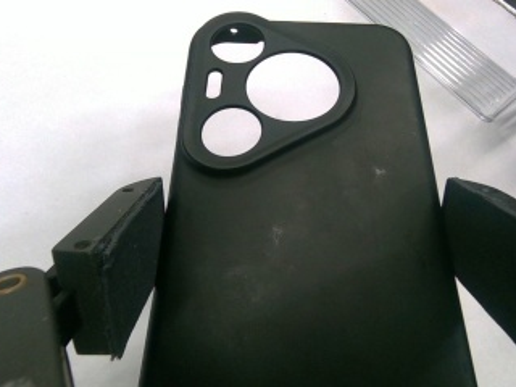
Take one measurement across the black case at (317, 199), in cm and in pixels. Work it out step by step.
True size: about 6.6 cm
Opposite edges: (170, 199), (437, 199)
Size in the image = 437 - 170 = 267 px
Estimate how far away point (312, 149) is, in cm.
9.1
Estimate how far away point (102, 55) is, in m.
0.23
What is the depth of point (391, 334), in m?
0.07
